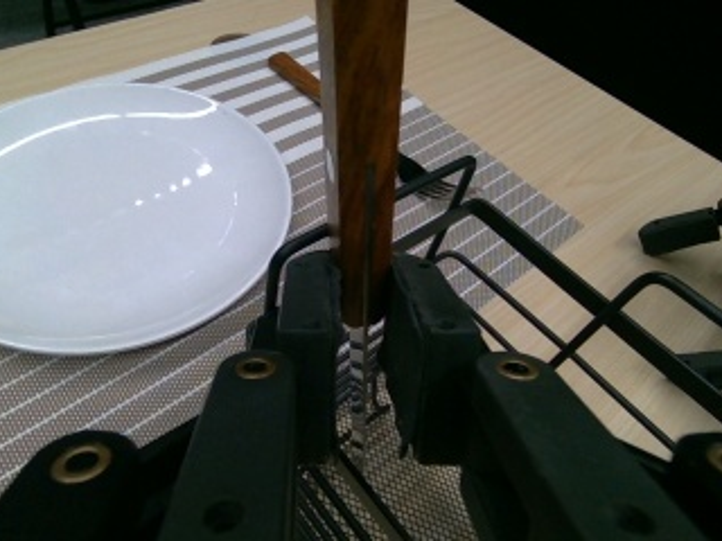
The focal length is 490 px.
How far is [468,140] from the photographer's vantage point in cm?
37.2

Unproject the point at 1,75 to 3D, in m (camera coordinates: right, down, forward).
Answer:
(-0.259, -0.141, 0.328)

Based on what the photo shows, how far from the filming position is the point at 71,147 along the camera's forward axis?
28.9 centimetres

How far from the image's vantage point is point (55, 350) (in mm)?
202

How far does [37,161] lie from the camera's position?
278 mm

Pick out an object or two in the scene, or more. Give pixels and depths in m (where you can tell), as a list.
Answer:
- white plate (95, 215): 0.264 m
- fork (301, 77): 0.368 m
- wooden-handled utensil (359, 147): 0.081 m
- black wire basket (565, 280)

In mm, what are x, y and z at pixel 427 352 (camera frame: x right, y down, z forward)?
(10, 13, 78)

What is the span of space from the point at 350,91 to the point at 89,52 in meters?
0.381

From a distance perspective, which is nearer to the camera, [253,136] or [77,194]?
[77,194]

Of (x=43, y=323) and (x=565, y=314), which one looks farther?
(x=565, y=314)

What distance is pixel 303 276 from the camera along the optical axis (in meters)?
0.093

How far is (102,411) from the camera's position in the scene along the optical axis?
20.9 cm

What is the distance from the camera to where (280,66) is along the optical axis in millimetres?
375

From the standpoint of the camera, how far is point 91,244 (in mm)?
253

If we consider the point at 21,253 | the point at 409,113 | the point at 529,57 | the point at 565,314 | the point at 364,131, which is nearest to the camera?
the point at 364,131

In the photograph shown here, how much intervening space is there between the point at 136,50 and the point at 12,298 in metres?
0.239

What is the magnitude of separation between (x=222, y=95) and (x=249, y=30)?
0.324 feet

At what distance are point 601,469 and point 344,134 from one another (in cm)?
5.8
